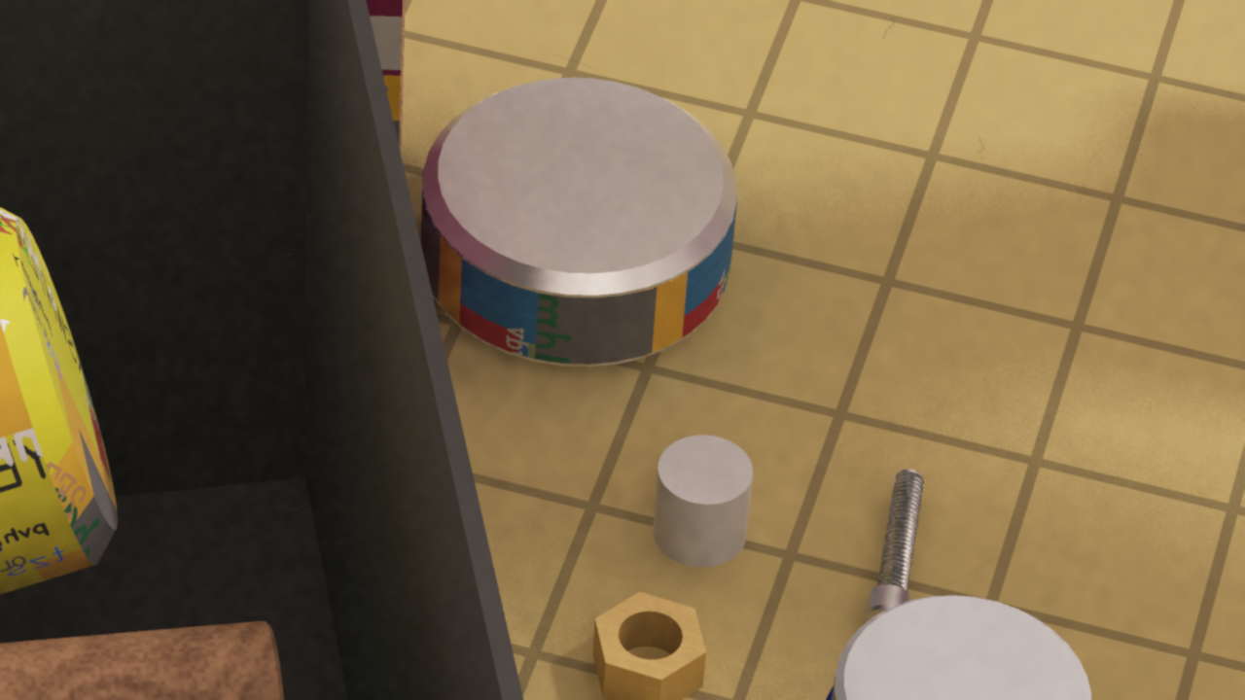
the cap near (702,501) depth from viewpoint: 1.2 meters.
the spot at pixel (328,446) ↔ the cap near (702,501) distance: 0.1 meters.
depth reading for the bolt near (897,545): 1.2 meters.
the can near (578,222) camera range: 1.3 meters.
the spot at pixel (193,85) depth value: 1.1 meters.
